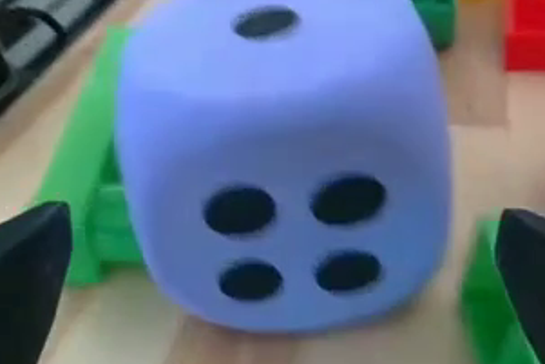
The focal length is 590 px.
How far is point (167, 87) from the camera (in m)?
0.136
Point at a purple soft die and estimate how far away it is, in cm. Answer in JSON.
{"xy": [274, 145], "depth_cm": 12.8}
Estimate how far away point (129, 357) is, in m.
0.172
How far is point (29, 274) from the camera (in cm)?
9.0
